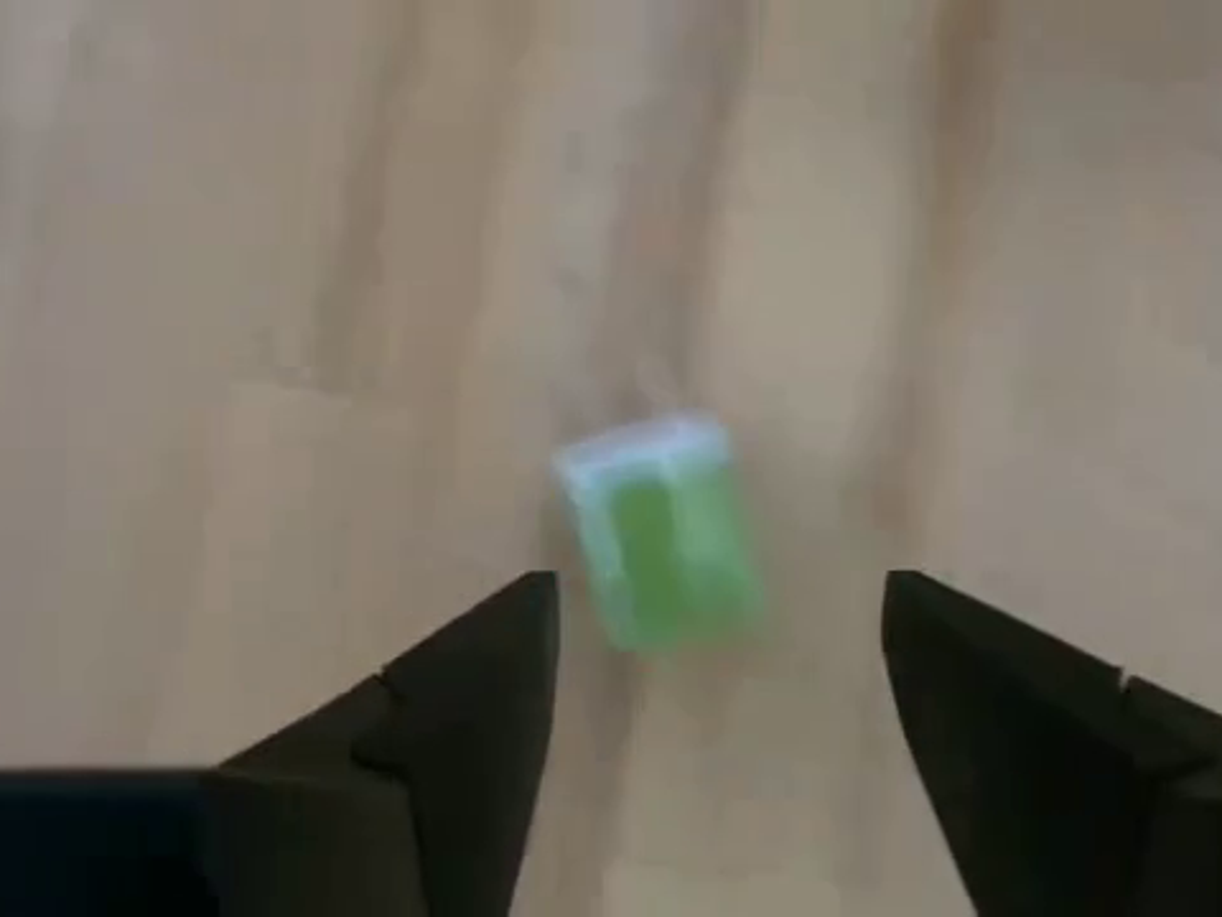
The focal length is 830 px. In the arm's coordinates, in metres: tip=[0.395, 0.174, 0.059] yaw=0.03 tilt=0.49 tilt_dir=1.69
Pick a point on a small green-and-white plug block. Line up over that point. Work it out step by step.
Small green-and-white plug block: pixel (658, 531)
Where the gripper would land: (710, 597)
Offset right in the image ≈ -0.009 m
Offset up in the image ≈ 0.011 m
Image right, in the arm's axes = (cos(yaw), sin(yaw)) = (cos(0.03), sin(0.03)) = (1.000, 0.030)
Image up, in the arm's axes = (-sin(yaw), cos(yaw)) = (-0.030, 1.000)
Move = offset right × image right + offset up × image up = -0.009 × (1.000, 0.030) + 0.011 × (-0.030, 1.000) = (-0.009, 0.011) m
Goal = tip + move = (0.395, 0.174) + (-0.009, 0.011) = (0.386, 0.185) m
Length of the move = √((-0.009)² + 0.011²) = 0.014 m
Lined up already (within 0.02 m)? 0.014 < 0.02, so yes
